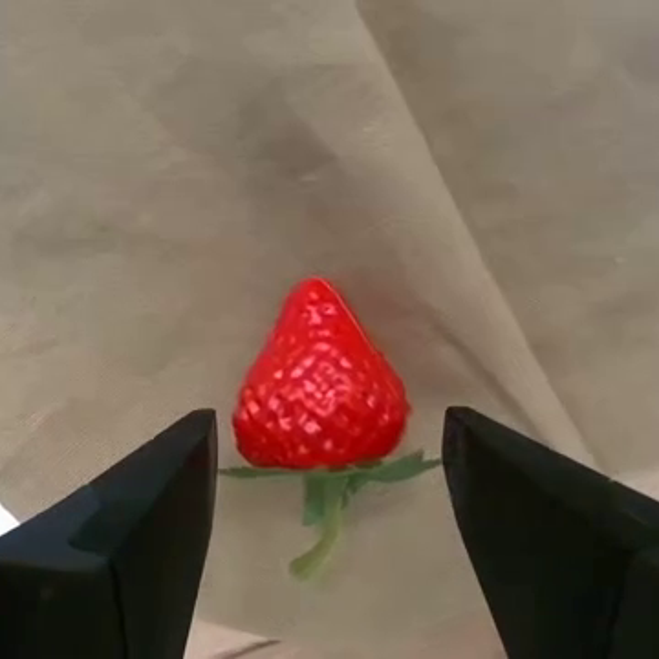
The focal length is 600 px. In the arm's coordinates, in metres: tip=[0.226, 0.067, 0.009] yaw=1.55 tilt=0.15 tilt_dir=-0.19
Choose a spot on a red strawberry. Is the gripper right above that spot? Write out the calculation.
Red strawberry: pixel (319, 385)
Where the gripper would land: (339, 430)
Error right in the picture ≈ -0.004 m
Error up in the picture ≈ 0.014 m
Picture right, in the arm's axes = (cos(yaw), sin(yaw)) = (cos(1.55), sin(1.55)) = (0.021, 1.000)
Picture up, in the arm's axes = (-sin(yaw), cos(yaw)) = (-1.000, 0.021)
Move = error right × picture right + error up × picture up = -0.004 × (0.021, 1.000) + 0.014 × (-1.000, 0.021) = (-0.014, -0.004) m
Target = tip + move = (0.226, 0.067) + (-0.014, -0.004) = (0.212, 0.063) m
Length of the move = √((-0.014)² + (-0.004)²) = 0.015 m
Lined up (within 0.02 m)? 0.015 < 0.02, so yes
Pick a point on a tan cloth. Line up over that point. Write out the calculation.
Tan cloth: pixel (52, 220)
Where the gripper would land: (339, 430)
Error right in the picture ≈ -0.050 m
Error up in the picture ≈ 0.037 m
Picture right, in the arm's axes = (cos(yaw), sin(yaw)) = (cos(1.55), sin(1.55)) = (0.021, 1.000)
Picture up, in the arm's axes = (-sin(yaw), cos(yaw)) = (-1.000, 0.021)
Move = error right × picture right + error up × picture up = -0.050 × (0.021, 1.000) + 0.037 × (-1.000, 0.021) = (-0.038, -0.049) m
Target = tip + move = (0.226, 0.067) + (-0.038, -0.049) = (0.188, 0.018) m
Length of the move = √((-0.038)² + (-0.049)²) = 0.062 m
Lined up before moving (within 0.02 m)? 0.062 ≥ 0.02, so no
